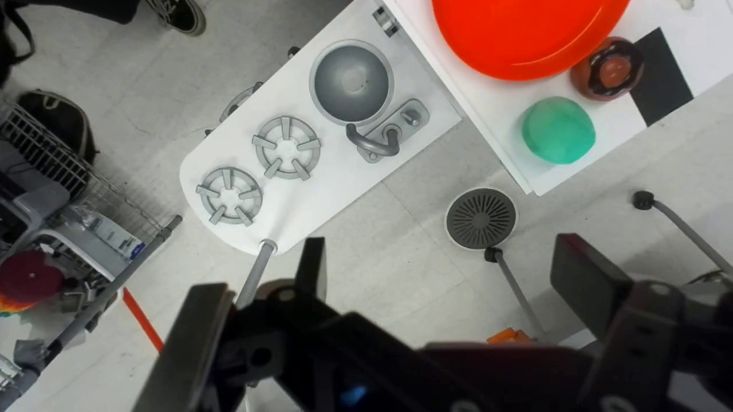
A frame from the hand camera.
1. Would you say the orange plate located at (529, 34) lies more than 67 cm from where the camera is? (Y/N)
N.
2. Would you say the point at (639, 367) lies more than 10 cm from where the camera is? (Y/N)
N.
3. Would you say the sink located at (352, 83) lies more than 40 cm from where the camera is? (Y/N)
Y.
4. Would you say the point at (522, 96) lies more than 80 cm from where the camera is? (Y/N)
N.
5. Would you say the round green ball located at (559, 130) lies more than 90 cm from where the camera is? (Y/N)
N.
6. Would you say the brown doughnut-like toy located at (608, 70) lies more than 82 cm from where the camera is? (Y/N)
N.
